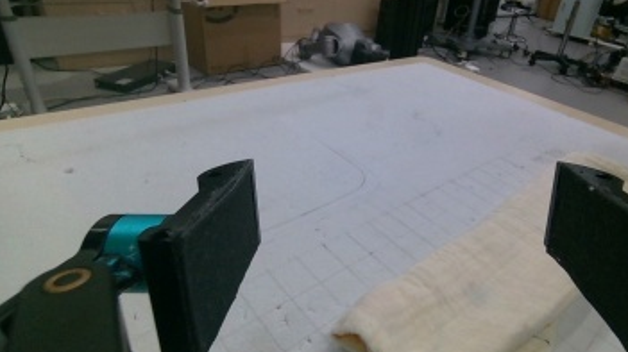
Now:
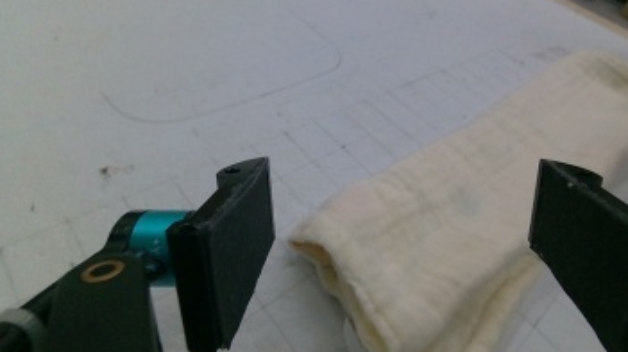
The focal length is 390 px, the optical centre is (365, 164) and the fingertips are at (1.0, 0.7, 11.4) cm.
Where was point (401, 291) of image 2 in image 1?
out of view
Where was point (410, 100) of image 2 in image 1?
[425, 209]
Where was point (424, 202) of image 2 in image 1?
[441, 296]
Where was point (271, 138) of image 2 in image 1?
[311, 250]
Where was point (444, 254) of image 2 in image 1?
[460, 339]
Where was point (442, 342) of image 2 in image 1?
out of view
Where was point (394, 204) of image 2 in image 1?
[415, 299]
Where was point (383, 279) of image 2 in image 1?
out of view
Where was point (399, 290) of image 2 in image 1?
out of view
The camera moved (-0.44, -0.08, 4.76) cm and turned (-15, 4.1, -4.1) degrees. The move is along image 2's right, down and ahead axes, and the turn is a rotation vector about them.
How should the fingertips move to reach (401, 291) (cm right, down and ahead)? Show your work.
Match in image 1: out of view, so can't triangulate
Depth by eye ~ 13.4 cm
Right of the camera = (x - centre x) * depth / focal length = (401 - 365) * 13.4 / 390 = 1.2 cm
Down from the camera = (y - centre y) * depth / focal length = (291 - 164) * 13.4 / 390 = 4.4 cm
From the fingertips = (right, down, depth) - fingertips = (1.2, 4.4, 13.4) - (1.0, 0.7, 11.4) = (0.2, 3.7, 2.0) cm
Is that point where the fingertips would close? no
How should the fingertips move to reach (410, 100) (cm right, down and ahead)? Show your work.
Match in image 1: (425, 209)
Lens distortion: small
Without the rotation = (425, 209) rotated by (15, -4.1, 4.1) degrees = (397, 110)
Disparity in x = 397 - 410 = -13 px
Pixels from centre = 397 - 365 = 32 px
Depth = (focal length * move right - pixels from centre * move ahead) / disparity = (390 * (-0.44) - 32 * 4.76) / (-13) = (-171.6 - 152.32) / (-13) = -323.92 / (-13) = 24.9 cm
Right of the camera = (x - centre x) * depth / focal length = (410 - 365) * 24.9 / 390 = 2.9 cm
Down from the camera = (y - centre y) * depth / focal length = (100 - 164) * 24.9 / 390 = -4.1 cm
From the fingertips = (right, down, depth) - fingertips = (2.9, -4.1, 24.9) - (1.0, 0.7, 11.4) = (1.9, -4.8, 13.5) cm
Is that point where the fingertips would close? no
